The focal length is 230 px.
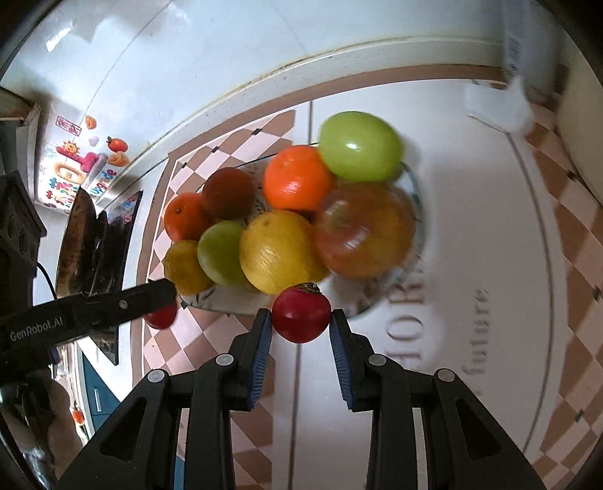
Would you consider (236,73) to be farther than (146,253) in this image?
No

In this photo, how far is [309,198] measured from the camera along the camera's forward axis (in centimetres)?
17.4

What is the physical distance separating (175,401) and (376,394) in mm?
71

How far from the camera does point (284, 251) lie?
0.491 ft

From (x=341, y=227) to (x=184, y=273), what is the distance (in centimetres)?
15.6

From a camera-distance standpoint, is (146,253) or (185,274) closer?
(185,274)

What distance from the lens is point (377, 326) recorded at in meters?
0.170

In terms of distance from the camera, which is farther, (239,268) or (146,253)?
(146,253)

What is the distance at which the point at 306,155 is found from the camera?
6.70 inches

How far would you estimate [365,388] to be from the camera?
0.227 feet

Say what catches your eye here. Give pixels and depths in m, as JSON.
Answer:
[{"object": "brighter tomato", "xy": [302, 318], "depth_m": 0.114}]

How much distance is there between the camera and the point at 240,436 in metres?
0.194

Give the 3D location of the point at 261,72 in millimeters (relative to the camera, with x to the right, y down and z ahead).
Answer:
(-56, -270, 261)

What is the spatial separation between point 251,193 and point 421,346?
20.8 cm

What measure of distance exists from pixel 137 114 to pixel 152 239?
25.1 centimetres

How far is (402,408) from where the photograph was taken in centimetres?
5.2

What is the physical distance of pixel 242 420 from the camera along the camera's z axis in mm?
199

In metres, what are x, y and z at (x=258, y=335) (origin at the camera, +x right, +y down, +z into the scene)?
(-0.018, 0.034, 0.095)
